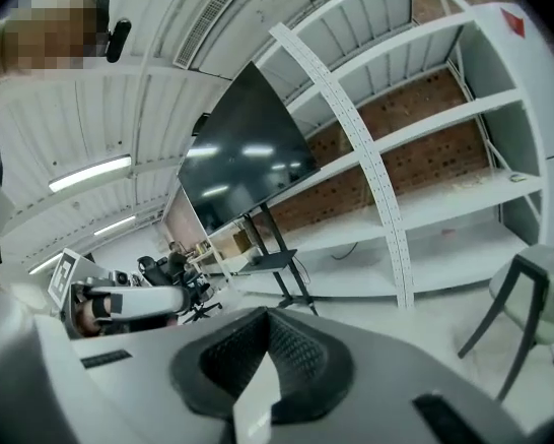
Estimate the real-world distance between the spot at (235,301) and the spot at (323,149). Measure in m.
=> Roughly 2.20 m.
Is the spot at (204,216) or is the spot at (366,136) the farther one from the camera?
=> The spot at (204,216).
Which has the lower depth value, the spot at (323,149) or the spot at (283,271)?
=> The spot at (323,149).
